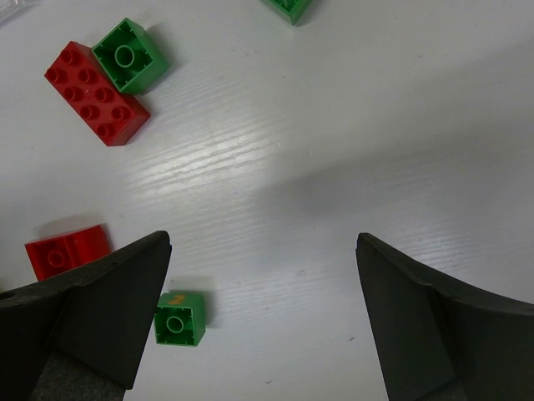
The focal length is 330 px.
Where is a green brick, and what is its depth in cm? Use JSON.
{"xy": [128, 56], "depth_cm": 20.8}
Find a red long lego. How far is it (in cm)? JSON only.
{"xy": [113, 114], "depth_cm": 21.2}
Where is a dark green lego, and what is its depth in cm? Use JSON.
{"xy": [294, 14], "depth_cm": 18.6}
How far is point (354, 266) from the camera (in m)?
0.227
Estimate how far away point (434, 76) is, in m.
0.197
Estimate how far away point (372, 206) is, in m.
0.217
